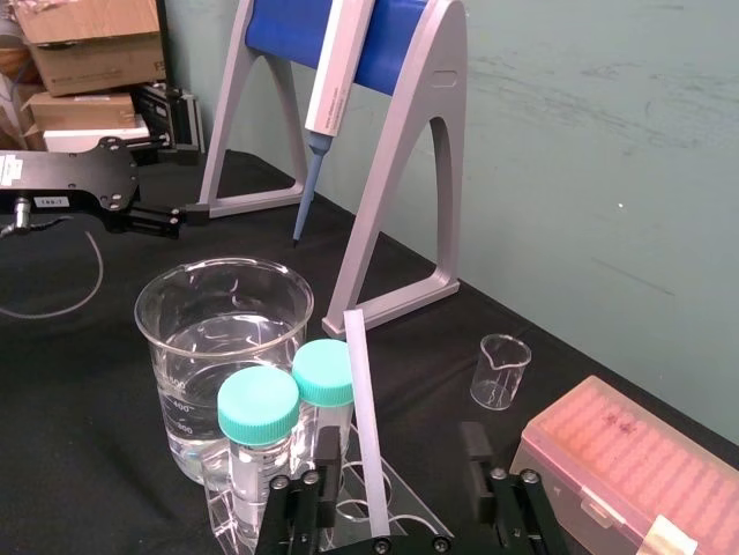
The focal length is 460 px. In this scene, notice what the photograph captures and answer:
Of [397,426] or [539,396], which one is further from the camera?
[539,396]

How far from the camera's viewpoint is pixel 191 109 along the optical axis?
1513mm

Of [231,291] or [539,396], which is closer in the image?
[231,291]

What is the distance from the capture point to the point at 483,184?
2.529 ft

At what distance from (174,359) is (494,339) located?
0.789 feet

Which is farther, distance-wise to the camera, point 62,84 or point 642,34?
point 62,84

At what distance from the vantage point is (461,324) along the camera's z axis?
17.76 inches

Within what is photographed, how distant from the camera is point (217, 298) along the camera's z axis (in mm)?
290

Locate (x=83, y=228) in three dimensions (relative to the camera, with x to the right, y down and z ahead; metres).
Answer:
(-0.342, -0.066, 0.530)

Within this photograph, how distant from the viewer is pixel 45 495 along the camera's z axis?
268 millimetres

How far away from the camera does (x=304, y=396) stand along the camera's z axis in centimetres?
20.3

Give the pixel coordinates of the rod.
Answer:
[360, 394]

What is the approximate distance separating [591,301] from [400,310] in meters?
0.39

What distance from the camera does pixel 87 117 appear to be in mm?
1474

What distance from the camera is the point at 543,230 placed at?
2.341ft

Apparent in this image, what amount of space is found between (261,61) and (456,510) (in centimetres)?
121.4

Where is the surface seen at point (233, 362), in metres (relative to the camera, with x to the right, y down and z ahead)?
(-0.067, 0.037, 0.216)

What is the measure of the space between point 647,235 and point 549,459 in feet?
1.47
